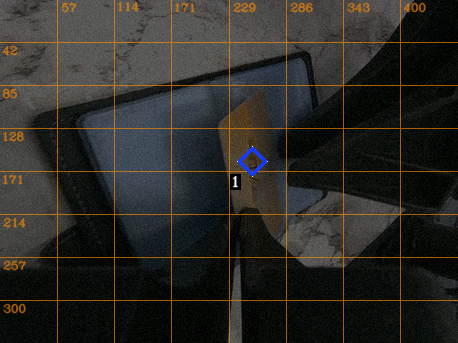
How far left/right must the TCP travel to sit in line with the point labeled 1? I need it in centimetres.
right by 0.6
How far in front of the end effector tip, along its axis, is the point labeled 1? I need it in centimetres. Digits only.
2.4
